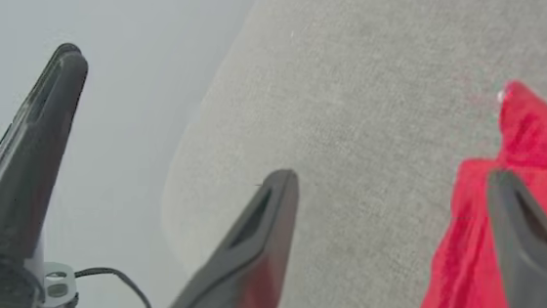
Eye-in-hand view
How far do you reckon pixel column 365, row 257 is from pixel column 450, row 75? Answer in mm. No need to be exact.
111
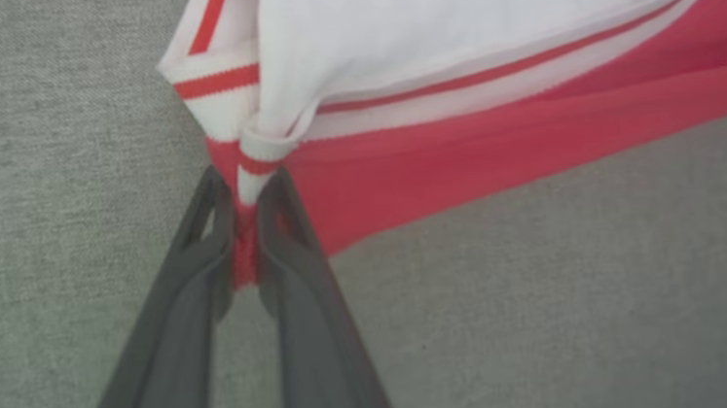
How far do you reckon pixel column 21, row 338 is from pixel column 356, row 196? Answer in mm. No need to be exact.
99
